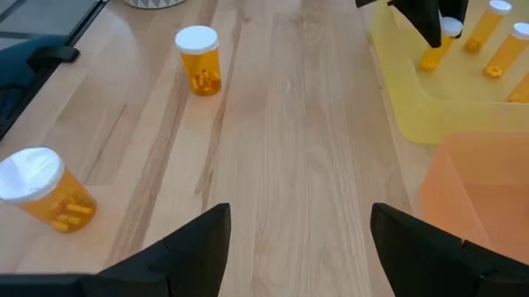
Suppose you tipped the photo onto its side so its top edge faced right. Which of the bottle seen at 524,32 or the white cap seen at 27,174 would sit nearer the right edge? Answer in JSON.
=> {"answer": "the bottle"}
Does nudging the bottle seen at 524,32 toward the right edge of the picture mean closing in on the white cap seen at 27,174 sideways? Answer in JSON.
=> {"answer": "no"}
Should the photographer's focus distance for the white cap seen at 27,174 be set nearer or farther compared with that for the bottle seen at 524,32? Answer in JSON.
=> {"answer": "nearer"}
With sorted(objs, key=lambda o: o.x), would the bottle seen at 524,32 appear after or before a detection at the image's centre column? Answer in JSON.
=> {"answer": "after"}
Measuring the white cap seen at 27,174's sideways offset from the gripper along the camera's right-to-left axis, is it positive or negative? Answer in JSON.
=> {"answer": "positive"}
